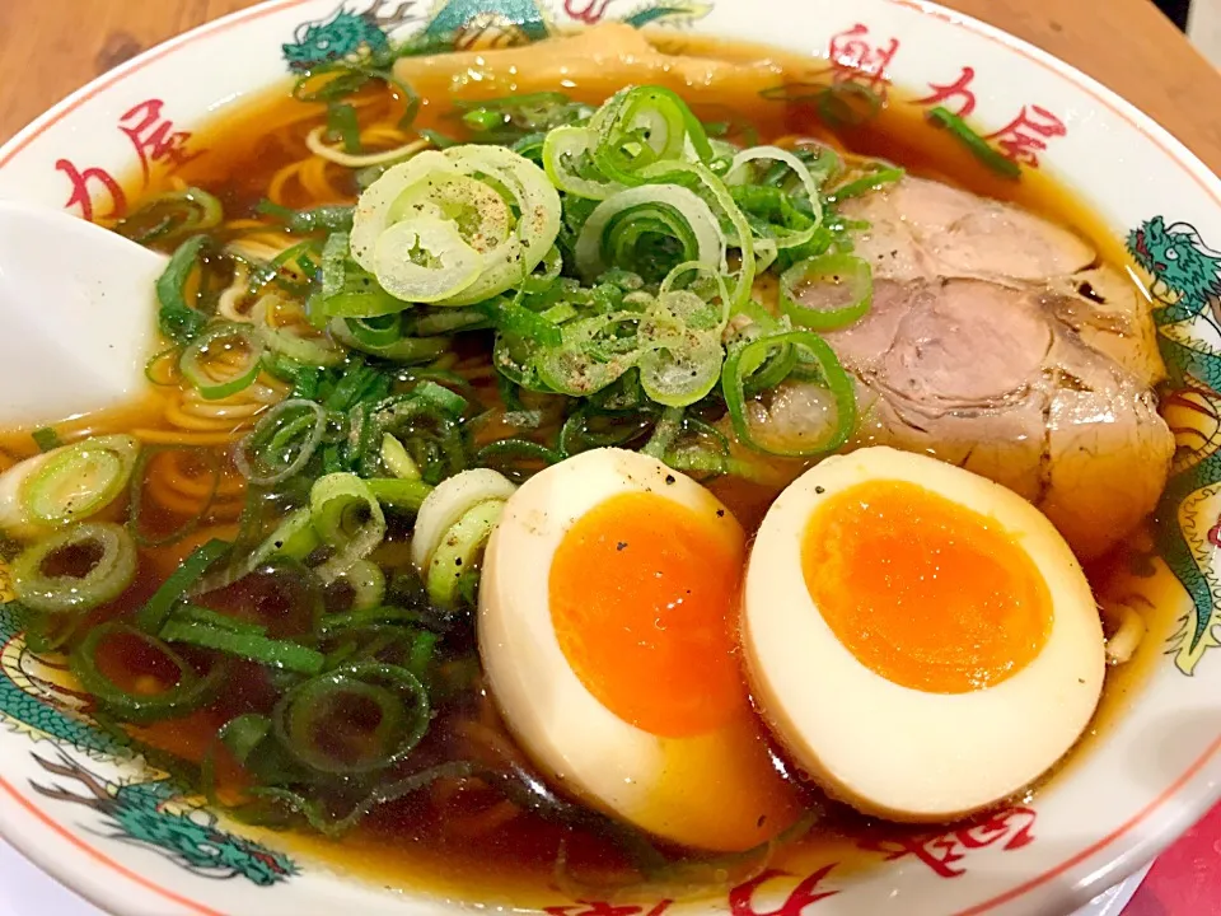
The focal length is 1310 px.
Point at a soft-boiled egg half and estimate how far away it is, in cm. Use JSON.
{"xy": [631, 648], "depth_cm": 15.7}
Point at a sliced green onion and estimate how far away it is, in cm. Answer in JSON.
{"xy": [455, 225], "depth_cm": 18.7}
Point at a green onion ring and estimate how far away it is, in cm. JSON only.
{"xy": [74, 585], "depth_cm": 17.5}
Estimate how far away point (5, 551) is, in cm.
17.8
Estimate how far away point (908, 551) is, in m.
0.159
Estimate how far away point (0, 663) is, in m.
0.162
